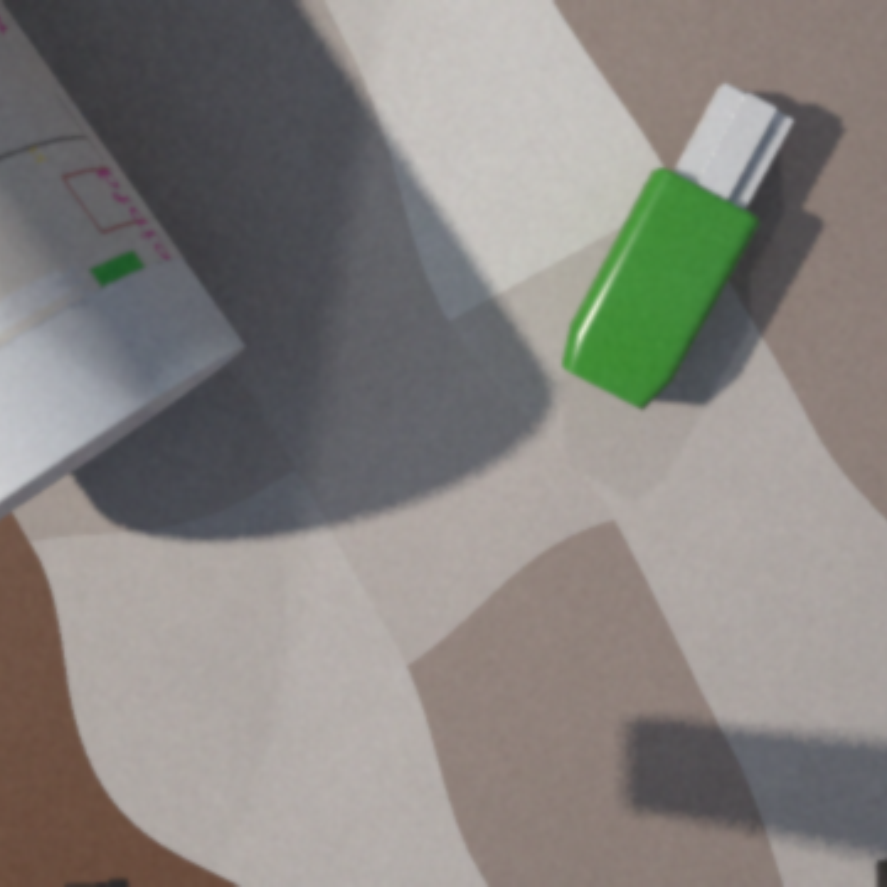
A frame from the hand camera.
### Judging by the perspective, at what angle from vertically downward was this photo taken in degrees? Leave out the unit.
12

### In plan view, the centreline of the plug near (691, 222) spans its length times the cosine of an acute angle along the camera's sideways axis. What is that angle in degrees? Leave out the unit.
63

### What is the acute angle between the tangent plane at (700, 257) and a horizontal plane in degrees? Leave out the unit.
0

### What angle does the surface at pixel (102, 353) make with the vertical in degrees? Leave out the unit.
45

